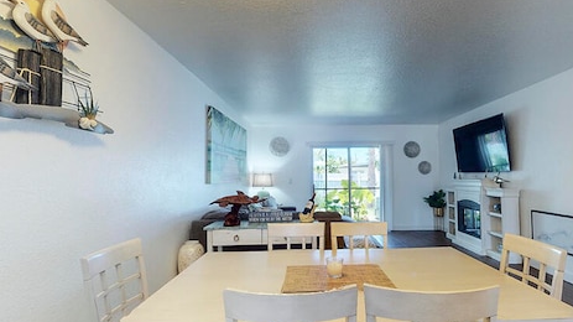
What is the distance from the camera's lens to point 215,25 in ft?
8.32

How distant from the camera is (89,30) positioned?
213cm

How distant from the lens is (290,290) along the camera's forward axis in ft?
4.51

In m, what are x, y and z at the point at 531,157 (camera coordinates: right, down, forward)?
(3.27, -0.04, 4.12)

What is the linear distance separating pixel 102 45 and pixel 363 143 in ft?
19.2

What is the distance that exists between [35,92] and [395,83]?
3.44 m

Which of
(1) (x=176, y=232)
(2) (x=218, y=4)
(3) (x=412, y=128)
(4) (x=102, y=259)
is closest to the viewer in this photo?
(4) (x=102, y=259)

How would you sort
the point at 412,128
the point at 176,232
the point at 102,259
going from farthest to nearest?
the point at 412,128, the point at 176,232, the point at 102,259

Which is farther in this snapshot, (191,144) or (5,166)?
(191,144)

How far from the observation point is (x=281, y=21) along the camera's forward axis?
7.96ft

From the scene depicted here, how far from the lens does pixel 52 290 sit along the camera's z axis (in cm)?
178

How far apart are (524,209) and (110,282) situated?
4837 millimetres

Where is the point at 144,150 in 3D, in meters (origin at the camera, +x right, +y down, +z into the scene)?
(-1.11, -0.08, 2.75)

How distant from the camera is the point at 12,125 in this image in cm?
162

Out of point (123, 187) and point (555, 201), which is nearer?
point (123, 187)

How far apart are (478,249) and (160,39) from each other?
5154 millimetres

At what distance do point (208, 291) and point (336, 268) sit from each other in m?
0.56

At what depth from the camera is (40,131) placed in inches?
69.0

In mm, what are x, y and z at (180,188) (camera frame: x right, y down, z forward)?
(-1062, 285, 3485)

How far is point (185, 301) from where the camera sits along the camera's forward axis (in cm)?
130

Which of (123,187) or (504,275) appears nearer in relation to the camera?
(504,275)

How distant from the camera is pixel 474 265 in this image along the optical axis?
5.44ft

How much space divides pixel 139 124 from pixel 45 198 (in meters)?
1.04
